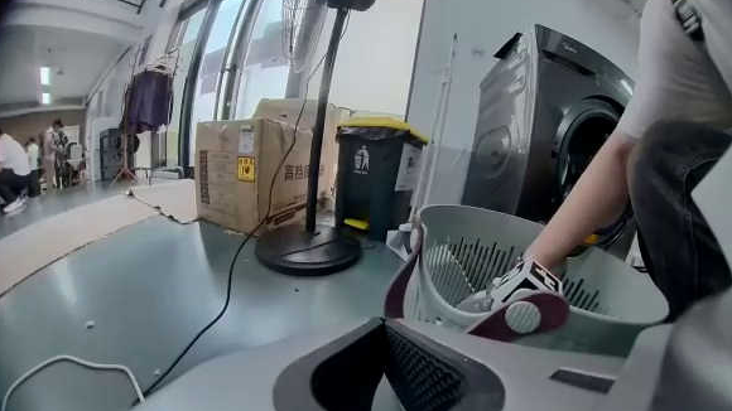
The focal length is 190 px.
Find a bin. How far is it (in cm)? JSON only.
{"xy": [380, 149], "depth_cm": 77.6}
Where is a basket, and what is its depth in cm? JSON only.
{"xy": [467, 245], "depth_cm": 36.3}
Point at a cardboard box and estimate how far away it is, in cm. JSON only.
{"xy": [236, 160], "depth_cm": 61.0}
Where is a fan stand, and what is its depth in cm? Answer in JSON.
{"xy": [312, 250], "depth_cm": 60.9}
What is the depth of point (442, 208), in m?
0.31
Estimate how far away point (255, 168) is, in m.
0.61
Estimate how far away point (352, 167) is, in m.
0.86
